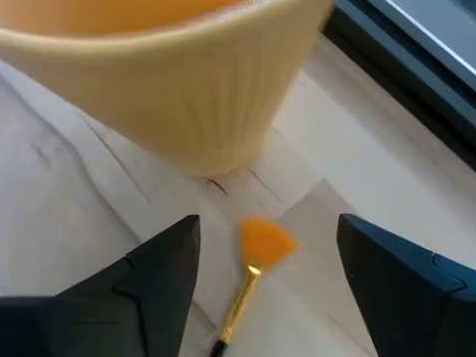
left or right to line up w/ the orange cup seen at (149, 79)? left
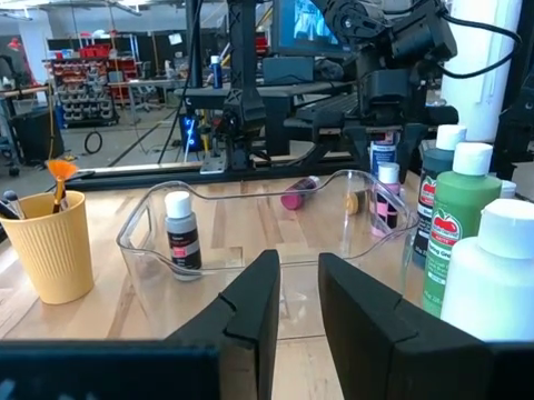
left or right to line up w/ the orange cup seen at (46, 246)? left
